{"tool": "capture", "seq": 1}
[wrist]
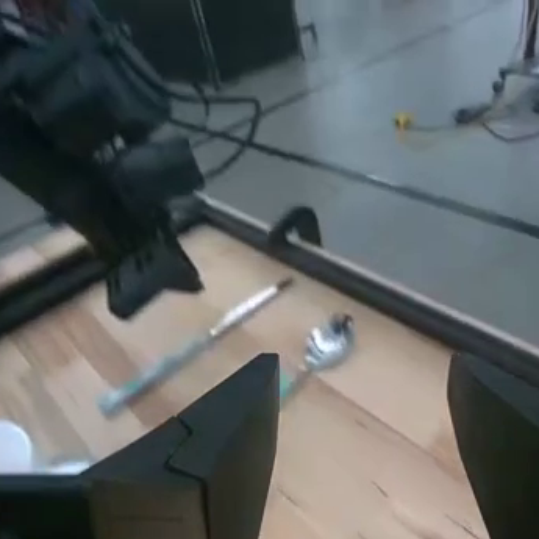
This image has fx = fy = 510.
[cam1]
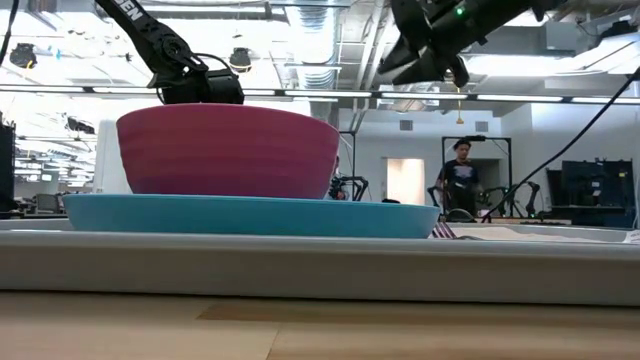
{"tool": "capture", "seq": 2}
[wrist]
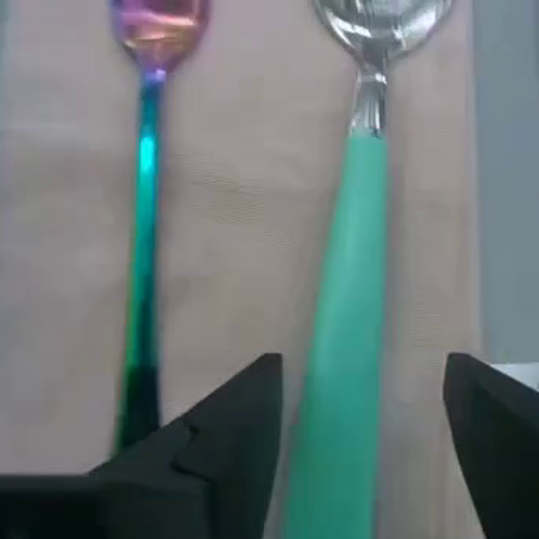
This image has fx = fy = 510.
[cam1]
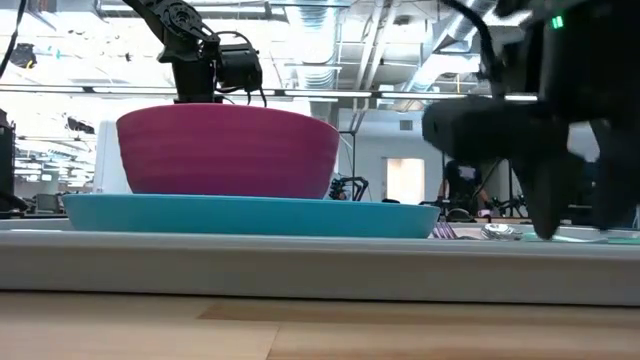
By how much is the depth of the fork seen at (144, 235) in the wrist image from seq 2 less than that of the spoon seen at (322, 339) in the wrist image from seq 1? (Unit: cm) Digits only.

33.8

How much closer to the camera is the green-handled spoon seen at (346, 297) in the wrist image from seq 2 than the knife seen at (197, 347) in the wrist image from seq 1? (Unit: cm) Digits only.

38.5

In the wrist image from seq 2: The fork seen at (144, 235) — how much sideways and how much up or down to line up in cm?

left 5.2 / up 2.4

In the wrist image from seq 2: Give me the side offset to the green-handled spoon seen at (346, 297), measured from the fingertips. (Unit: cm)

left 0.4

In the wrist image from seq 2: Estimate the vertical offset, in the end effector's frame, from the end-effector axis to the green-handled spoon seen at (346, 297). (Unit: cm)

up 1.4

